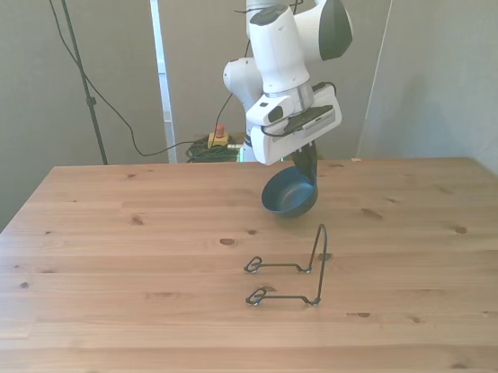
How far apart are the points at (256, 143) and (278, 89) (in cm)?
10.4
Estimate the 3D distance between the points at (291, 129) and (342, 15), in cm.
21.4
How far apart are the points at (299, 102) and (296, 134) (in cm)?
7.2
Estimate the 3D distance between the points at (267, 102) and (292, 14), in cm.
14.8
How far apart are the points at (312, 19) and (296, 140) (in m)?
0.219
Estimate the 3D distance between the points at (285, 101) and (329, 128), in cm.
13.9
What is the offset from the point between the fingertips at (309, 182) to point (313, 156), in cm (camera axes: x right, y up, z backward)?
-0.2, 5.3, 3.4
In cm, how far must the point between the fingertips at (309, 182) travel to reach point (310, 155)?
6.9
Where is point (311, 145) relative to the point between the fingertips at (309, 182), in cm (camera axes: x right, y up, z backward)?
-0.9, 7.5, 4.6
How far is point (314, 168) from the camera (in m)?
0.734
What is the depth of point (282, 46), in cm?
58.2
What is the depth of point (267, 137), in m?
0.653
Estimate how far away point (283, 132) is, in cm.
66.9
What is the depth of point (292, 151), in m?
0.702
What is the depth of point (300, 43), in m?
0.595
